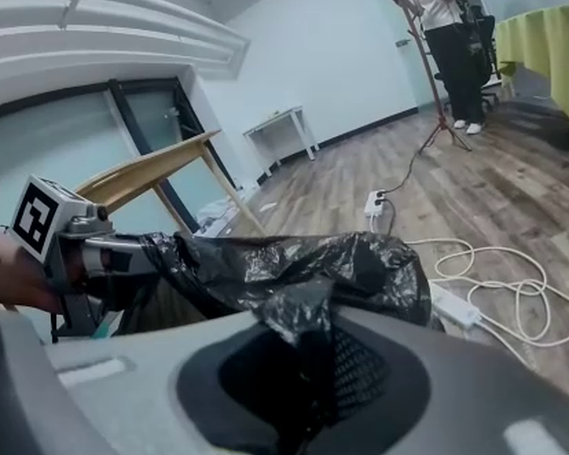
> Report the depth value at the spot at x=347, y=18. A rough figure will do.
6 ft
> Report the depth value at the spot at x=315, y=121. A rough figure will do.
10 ft
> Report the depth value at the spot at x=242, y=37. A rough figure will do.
8 ft
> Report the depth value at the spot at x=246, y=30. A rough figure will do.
8 ft
